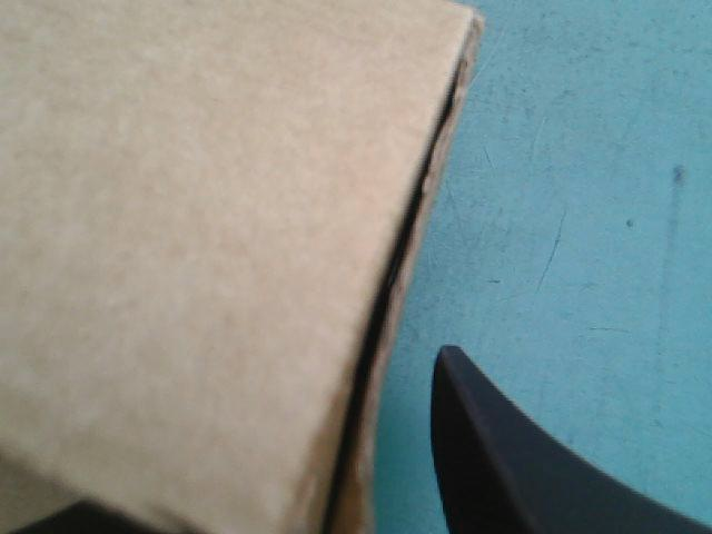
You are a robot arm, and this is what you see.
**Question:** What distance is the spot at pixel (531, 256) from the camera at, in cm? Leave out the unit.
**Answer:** 26.9

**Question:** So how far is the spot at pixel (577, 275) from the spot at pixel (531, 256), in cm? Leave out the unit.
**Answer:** 2.3

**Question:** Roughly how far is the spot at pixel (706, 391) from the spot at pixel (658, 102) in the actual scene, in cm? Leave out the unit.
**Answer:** 14.5

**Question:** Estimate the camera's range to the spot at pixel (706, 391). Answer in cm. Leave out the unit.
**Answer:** 25.2

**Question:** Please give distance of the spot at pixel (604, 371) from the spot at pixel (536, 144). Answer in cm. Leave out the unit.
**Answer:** 11.6

